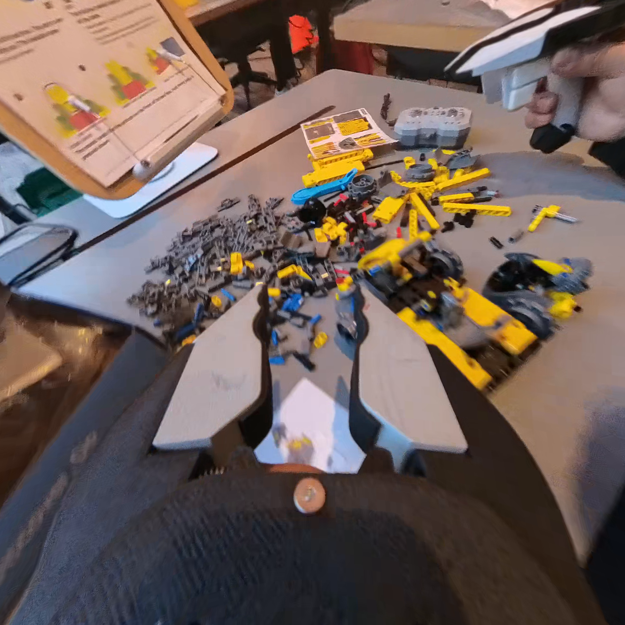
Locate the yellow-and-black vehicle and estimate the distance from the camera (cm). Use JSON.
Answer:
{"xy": [439, 304], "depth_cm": 19.2}

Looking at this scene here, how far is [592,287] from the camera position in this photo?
24.1cm

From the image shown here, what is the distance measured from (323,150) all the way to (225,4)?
4.868 feet

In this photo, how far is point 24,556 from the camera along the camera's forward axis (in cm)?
17.9

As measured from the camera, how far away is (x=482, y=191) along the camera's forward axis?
33.2 centimetres

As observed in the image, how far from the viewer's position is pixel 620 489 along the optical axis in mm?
165

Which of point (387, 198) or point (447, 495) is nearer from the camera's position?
point (447, 495)

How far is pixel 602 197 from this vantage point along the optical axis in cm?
29.6

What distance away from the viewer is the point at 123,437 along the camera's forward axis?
0.06m

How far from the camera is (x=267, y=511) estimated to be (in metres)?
0.05

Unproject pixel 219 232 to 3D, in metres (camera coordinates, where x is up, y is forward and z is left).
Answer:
(0.107, 0.351, 0.125)

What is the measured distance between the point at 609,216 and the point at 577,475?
10.91 inches

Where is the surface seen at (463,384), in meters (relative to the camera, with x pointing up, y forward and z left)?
(-0.021, 0.077, -0.044)

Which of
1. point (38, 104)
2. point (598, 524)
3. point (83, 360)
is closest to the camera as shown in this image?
point (598, 524)

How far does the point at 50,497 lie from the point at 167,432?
8.64 inches

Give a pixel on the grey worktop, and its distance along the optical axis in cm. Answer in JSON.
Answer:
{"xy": [558, 423], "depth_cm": 18.9}

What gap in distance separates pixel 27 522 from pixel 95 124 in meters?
0.41

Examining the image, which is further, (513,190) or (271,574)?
(513,190)

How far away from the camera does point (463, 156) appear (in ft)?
1.19

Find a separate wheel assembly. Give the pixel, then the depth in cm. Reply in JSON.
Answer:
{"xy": [534, 284], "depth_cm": 22.3}
